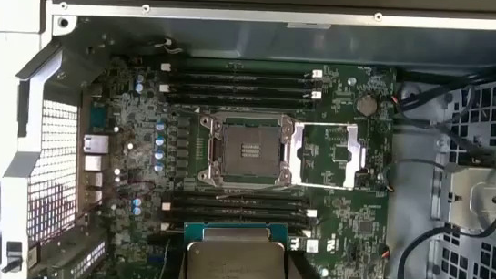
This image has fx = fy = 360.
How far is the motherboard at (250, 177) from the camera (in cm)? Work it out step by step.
Real size: about 29.8 cm
Opposite edges: (86, 173), (382, 181)
Apparent size = sqrt((382 - 86)^2 + (181 - 173)^2) = 296 px
Distance from the camera = focal length * real size / apparent size = 360 * 29.8 / 296 = 36.2 cm
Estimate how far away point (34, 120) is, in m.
0.234
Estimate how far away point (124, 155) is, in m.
0.367
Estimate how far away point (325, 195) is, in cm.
36.8
